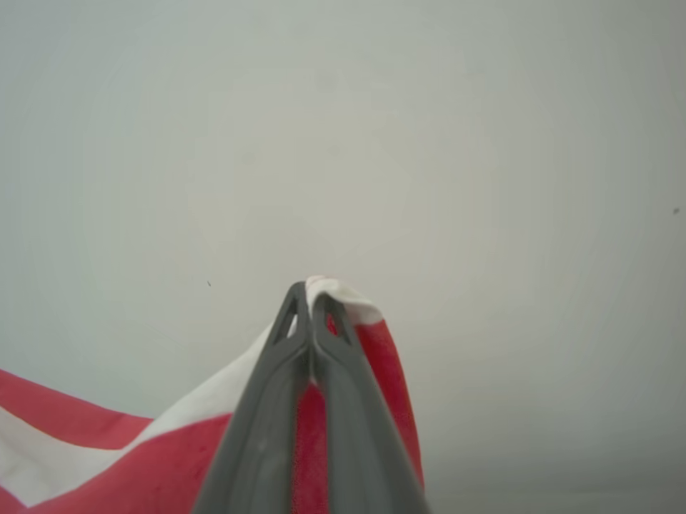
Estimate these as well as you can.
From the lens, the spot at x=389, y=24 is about 39.3cm away.
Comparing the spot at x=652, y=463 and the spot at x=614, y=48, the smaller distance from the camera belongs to the spot at x=614, y=48.
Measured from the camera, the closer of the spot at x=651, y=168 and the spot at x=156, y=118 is the spot at x=651, y=168.
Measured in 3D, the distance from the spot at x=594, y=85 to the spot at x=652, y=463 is 43.0cm.
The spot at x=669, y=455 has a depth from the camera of 39.1cm.
